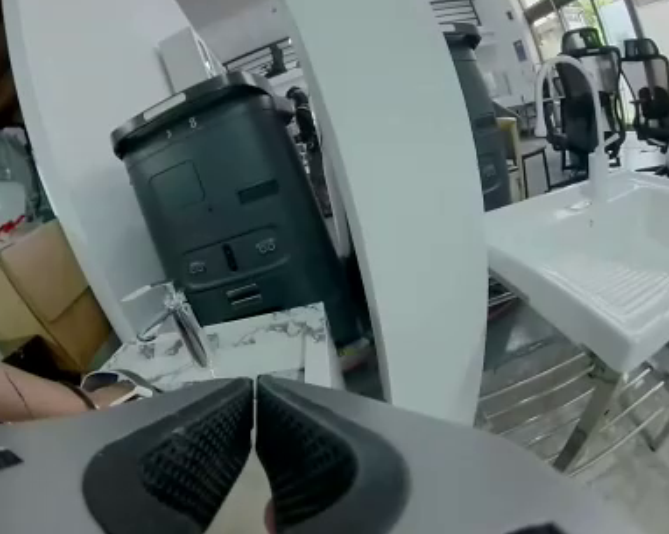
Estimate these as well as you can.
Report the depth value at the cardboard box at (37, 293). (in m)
0.457
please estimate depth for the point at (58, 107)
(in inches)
18.7
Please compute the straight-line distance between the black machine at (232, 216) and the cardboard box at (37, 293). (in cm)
65.0
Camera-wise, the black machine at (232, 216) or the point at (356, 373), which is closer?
black machine at (232, 216)
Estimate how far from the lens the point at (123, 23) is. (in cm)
83.8
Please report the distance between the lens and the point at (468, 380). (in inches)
23.0
